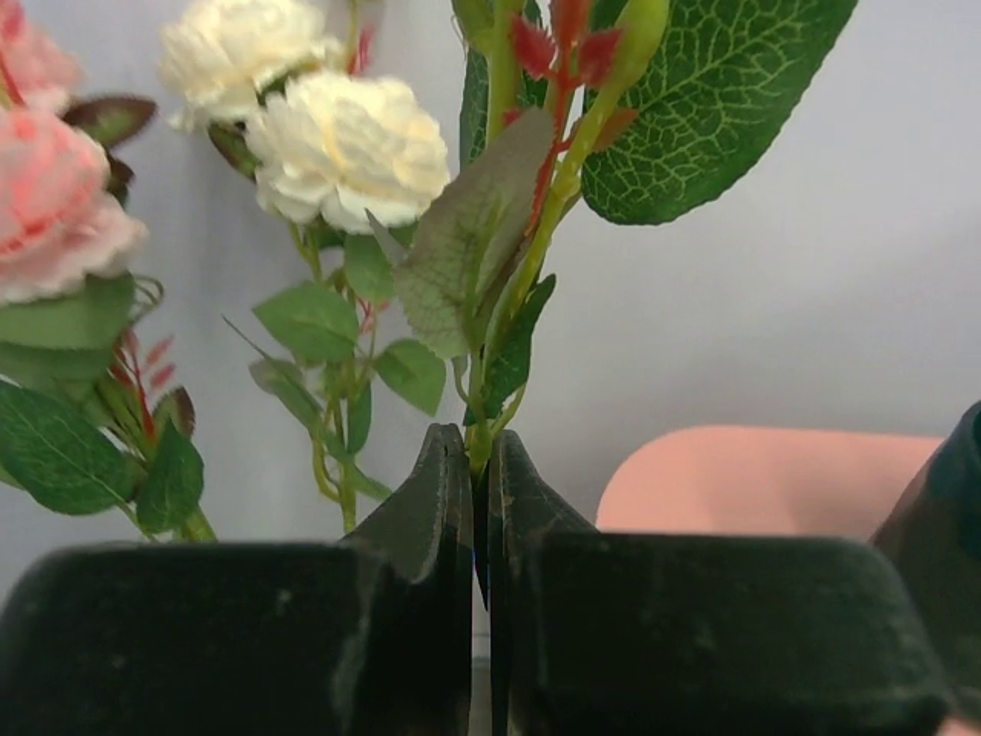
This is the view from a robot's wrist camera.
**answer left or right: which way must the peach rose seen at <66, 230> move to be horizontally centred in the image?**
right

**Which way along the image's horizontal axis does the cream rose seen at <345, 146> need to go to meet the peach rose seen at <66, 230>? Reply with left or right.**
left

**Is the cream rose seen at <345, 146> narrow enough to fit between fingers with a 3 cm opening? Reply YES or NO.**
NO

